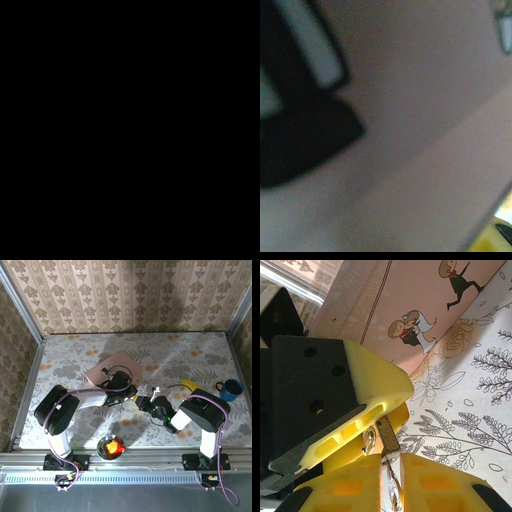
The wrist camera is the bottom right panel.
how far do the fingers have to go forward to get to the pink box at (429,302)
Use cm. 7.7 cm along the approach axis.
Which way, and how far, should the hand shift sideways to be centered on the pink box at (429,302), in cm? 2.7 cm to the right, approximately.
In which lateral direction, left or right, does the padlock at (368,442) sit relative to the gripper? My answer: left.
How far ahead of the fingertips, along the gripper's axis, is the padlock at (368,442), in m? Around 0.014 m forward.
